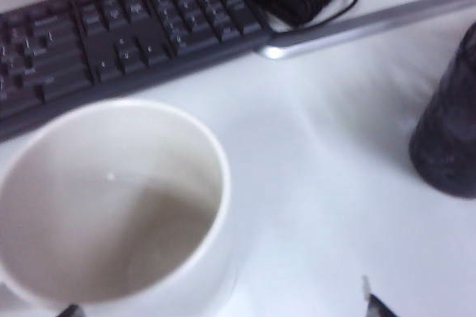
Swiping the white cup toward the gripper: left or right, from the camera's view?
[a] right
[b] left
a
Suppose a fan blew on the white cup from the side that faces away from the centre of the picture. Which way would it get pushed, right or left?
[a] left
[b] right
b
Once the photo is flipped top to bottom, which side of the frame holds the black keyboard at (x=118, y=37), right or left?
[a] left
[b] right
a
